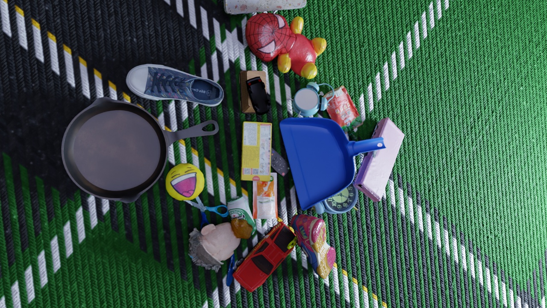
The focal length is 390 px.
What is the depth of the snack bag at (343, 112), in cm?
109.3
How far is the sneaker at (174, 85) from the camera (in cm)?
94.1
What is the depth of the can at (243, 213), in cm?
100.0
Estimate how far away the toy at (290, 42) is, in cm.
100.8
